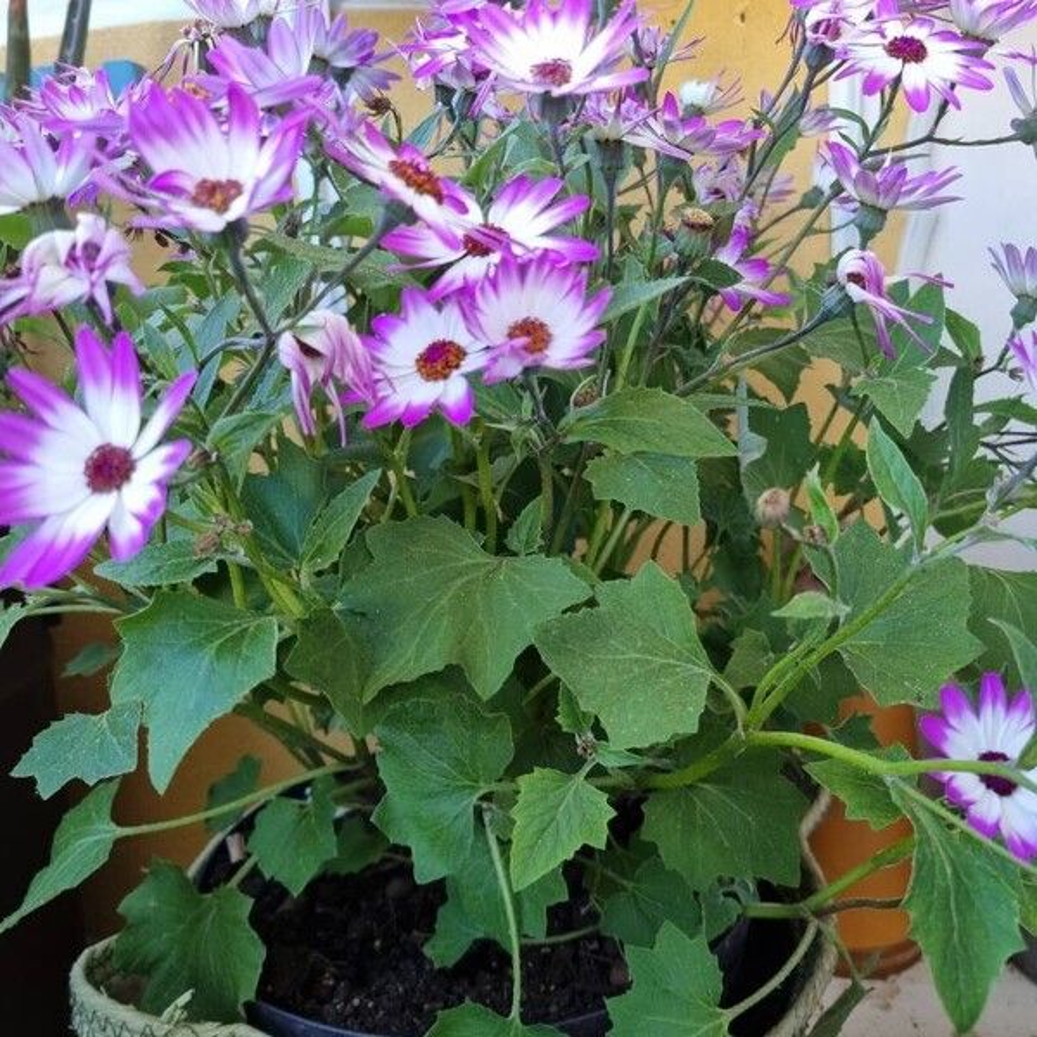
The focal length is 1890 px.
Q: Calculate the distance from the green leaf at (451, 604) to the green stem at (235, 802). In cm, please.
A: Roughly 13.9cm
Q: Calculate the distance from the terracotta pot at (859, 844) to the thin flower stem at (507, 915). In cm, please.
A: Roughly 36.1cm
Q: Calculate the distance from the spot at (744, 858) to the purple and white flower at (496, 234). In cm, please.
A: Roughly 22.4cm
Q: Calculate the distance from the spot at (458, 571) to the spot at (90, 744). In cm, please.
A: Roughly 13.1cm
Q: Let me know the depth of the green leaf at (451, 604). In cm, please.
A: Roughly 57.3cm
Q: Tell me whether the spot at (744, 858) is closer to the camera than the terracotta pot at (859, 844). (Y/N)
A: Y
